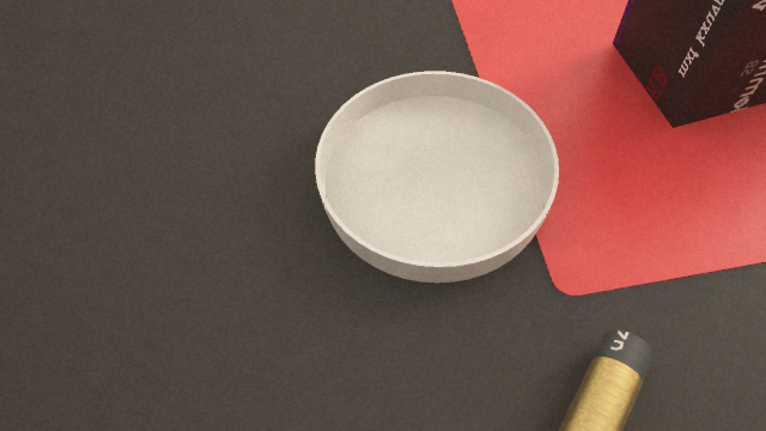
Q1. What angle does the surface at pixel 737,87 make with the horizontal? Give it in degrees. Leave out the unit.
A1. 90

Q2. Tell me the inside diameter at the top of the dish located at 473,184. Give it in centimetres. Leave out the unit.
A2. 11.4

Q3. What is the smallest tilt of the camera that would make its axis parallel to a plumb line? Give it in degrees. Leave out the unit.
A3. 32

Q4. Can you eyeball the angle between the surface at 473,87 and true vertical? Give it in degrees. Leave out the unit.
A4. 4

